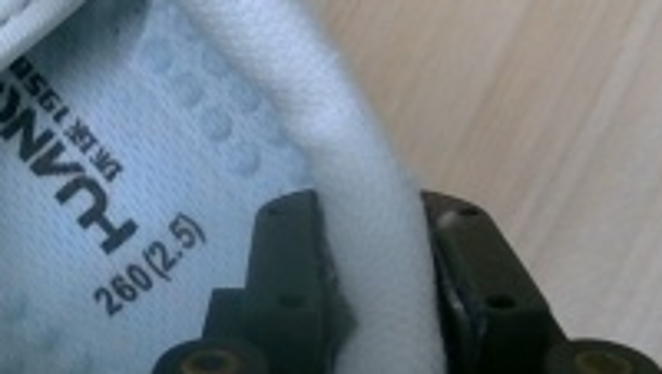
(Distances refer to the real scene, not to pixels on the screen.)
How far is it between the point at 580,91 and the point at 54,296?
0.118m

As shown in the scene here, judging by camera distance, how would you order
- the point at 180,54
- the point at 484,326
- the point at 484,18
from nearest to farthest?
the point at 484,326, the point at 180,54, the point at 484,18

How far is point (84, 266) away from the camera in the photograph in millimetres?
129

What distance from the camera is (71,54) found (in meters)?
0.122

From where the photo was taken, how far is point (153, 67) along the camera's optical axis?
12.3 centimetres

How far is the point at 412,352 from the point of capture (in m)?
0.078

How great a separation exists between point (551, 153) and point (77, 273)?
0.104 metres

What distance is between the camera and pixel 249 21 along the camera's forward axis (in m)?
0.089

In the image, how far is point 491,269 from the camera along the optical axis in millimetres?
81

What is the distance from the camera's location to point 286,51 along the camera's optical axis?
9.1 cm

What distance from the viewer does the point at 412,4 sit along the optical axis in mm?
159

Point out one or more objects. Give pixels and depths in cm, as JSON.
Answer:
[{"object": "sneaker", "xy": [8, 220], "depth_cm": 12.5}]

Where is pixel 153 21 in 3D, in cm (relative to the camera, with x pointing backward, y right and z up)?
(-12.0, -3.0, 2.8)

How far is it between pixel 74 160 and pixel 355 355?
0.239 ft

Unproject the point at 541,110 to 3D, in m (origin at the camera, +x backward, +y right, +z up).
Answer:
(-0.163, 0.046, 0.017)

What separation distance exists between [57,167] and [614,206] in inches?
4.71

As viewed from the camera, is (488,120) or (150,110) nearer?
(150,110)

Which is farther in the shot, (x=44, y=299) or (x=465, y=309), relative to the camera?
(x=44, y=299)
